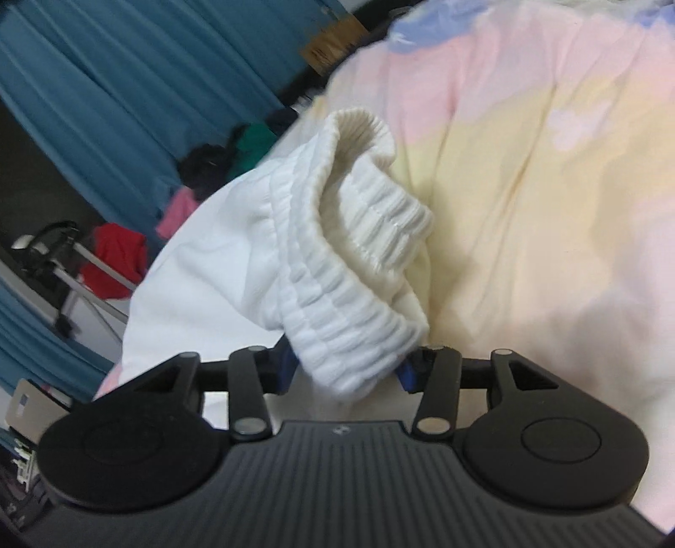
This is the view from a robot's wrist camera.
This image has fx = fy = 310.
Would you say the spot at pixel [345, 46] or the spot at pixel [592, 309] is farther from the camera?
a: the spot at pixel [592, 309]
b: the spot at pixel [345, 46]
b
What's the camera's distance to the spot at pixel [554, 338]?
a: 9.3 inches
b: 4.6 inches
c: 2.3 inches
d: 18.6 inches
b
Please report the distance between the lens and the spot at pixel [256, 116].
a: 54.4 inches
b: 84.9 inches
c: 132.5 inches
a
Does the gap between the lens and the spot at pixel [90, 183] exceed 20 inches?
a: No
b: Yes
b
Which one is closer up, the spot at pixel [108, 226] or the spot at pixel [275, 26]?
a: the spot at pixel [275, 26]
b: the spot at pixel [108, 226]
b
Not the pixel distance, the real one: how far is the spot at pixel [90, 183] from the spot at pixel [275, 26]?
a: 47.3 inches
b: 97.0 inches
a
